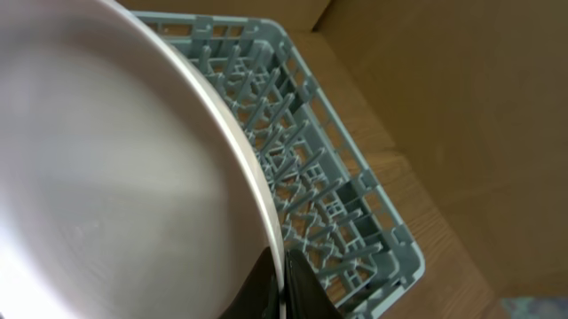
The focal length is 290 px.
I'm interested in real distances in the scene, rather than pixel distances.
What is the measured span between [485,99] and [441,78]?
0.091 m

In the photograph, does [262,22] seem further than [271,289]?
Yes

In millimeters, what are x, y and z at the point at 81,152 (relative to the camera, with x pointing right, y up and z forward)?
(-86, 2, 122)

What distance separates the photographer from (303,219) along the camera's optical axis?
1.489 feet

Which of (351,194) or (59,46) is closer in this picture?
(59,46)

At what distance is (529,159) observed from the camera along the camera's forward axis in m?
0.499

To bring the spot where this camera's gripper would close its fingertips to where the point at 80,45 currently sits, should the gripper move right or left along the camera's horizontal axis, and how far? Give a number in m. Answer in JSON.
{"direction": "left", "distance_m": 0.071}

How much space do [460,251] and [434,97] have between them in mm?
328

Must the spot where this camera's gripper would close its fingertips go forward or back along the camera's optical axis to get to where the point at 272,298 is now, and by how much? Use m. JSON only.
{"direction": "back", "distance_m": 0.030}

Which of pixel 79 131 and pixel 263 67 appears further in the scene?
pixel 263 67

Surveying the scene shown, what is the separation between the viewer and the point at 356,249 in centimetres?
46.4

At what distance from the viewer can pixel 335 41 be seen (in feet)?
2.464

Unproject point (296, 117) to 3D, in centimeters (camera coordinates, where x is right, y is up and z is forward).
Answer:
(2.8, 7.5, 53.4)

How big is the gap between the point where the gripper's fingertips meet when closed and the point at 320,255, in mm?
360

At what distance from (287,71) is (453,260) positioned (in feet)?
1.655

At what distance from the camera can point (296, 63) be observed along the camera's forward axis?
51.2cm

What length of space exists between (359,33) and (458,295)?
60.2 cm

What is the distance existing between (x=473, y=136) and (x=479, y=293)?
31.5cm

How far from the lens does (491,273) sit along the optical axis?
1.926 feet

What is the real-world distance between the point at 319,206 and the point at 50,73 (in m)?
0.414

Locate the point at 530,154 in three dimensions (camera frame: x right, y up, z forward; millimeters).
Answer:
(433, 6, 496)

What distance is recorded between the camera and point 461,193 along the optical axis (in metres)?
0.598

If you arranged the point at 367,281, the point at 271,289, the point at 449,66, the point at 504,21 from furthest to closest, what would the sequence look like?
the point at 449,66 → the point at 504,21 → the point at 367,281 → the point at 271,289

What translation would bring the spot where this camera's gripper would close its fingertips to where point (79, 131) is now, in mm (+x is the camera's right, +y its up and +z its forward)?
(-84, 46, 24)

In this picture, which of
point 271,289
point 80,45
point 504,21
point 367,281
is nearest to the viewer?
point 271,289

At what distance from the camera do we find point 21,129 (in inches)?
4.74

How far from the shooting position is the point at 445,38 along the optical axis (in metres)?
0.556
